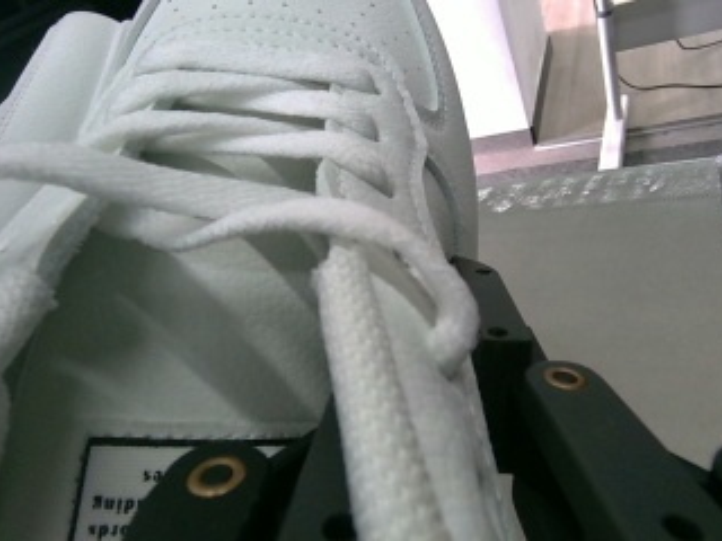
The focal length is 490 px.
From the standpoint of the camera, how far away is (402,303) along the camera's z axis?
0.238 feet

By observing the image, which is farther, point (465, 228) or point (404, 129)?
point (465, 228)

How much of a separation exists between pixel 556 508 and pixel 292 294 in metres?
0.063

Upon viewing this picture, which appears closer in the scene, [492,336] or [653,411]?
[492,336]

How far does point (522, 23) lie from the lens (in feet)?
5.632

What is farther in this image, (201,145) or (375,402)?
(201,145)

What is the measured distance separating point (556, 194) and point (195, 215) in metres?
0.247

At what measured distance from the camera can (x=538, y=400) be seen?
6.7 cm

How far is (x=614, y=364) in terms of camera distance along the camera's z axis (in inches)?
7.89

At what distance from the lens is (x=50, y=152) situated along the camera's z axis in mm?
80

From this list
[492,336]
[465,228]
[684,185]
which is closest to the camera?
[492,336]

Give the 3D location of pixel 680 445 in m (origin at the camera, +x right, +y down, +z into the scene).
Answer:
(0.117, 0.064, 0.169)

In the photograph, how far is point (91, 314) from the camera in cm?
10.3

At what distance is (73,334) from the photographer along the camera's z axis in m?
0.102

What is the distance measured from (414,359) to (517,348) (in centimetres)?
2.3

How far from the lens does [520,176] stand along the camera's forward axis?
5.519 feet

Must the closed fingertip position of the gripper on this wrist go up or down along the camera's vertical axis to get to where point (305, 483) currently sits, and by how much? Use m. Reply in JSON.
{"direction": "down", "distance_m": 0.018}

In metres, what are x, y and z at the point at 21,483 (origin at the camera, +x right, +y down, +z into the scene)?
(-0.063, 0.040, 0.096)

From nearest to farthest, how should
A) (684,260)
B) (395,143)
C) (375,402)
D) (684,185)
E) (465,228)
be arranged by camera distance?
(375,402) < (395,143) < (465,228) < (684,260) < (684,185)

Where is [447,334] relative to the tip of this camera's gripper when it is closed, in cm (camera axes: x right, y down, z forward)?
(-0.5, 0.3, -4.2)

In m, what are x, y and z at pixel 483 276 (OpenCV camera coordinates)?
(0.029, 0.001, 0.112)

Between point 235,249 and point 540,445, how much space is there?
0.222ft

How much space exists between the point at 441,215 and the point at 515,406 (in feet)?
0.213

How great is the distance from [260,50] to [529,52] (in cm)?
194.2

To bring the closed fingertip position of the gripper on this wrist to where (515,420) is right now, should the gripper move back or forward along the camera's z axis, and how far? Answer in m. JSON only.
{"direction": "back", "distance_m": 0.036}

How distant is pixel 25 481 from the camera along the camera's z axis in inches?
3.78

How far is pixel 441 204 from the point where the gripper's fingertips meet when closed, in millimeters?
31
